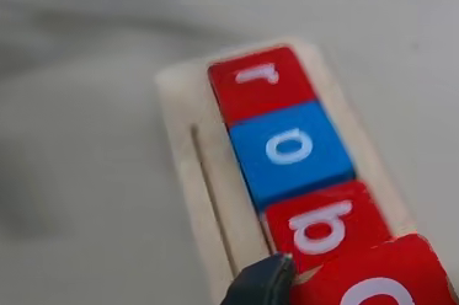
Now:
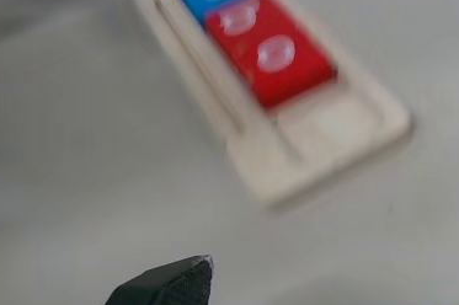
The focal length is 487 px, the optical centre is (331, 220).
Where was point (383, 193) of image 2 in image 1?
out of view
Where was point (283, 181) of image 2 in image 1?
out of view
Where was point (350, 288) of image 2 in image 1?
out of view
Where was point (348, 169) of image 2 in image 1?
out of view
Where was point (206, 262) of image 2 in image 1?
on the gripper
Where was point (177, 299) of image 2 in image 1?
on the gripper
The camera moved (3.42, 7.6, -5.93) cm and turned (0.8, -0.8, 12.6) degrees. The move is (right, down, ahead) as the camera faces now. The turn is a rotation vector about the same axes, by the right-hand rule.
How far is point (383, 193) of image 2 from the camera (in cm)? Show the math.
In image 1: out of view, so can't triangulate
Depth by eye: about 15.3 cm
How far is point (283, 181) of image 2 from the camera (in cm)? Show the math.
In image 1: out of view, so can't triangulate
Depth by eye: about 16.0 cm
